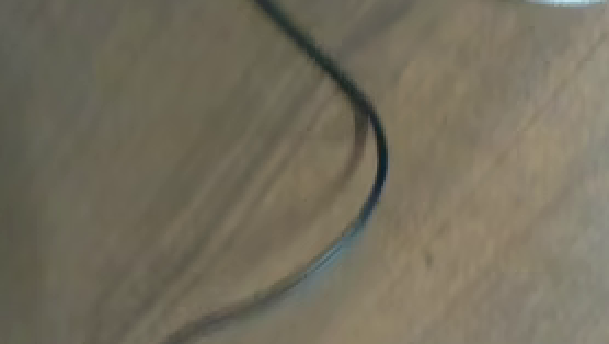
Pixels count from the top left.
how about the spot at (410, 12), is it farther than 10 centimeters from the camera Answer: yes
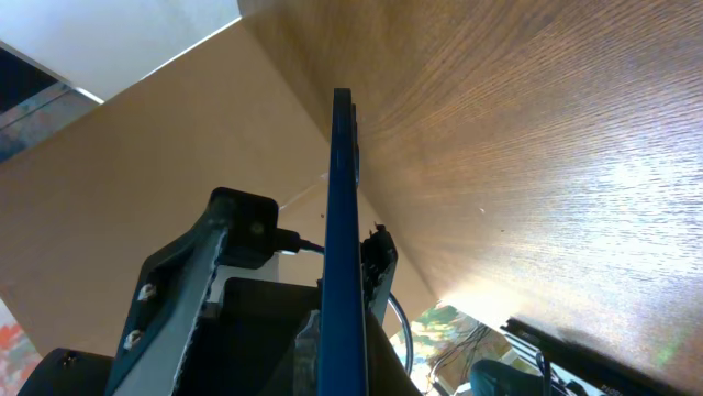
how about the spot at (131, 376), is it farther than 20 centimeters from the camera Answer: no
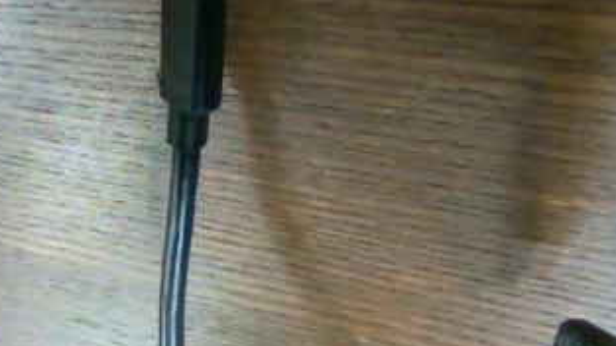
how about the spot at (292, 146), is it farther than 26 centimeters from the camera Answer: no
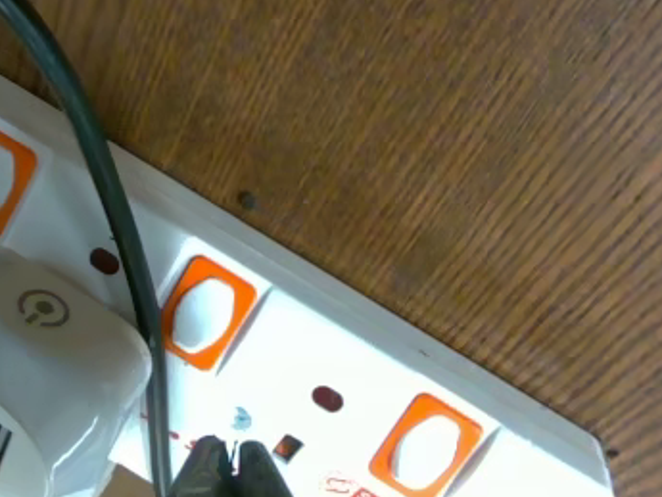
how about the spot at (66, 196), is it farther than 9 centimeters from the camera Answer: yes
